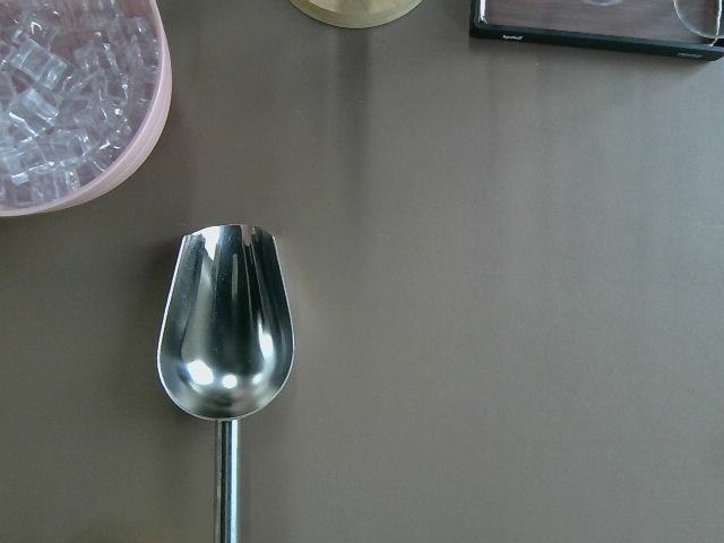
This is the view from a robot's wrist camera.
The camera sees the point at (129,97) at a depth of 363 mm.
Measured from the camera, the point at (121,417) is 409 mm away.
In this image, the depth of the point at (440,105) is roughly 427 mm.
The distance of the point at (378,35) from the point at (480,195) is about 154 mm.
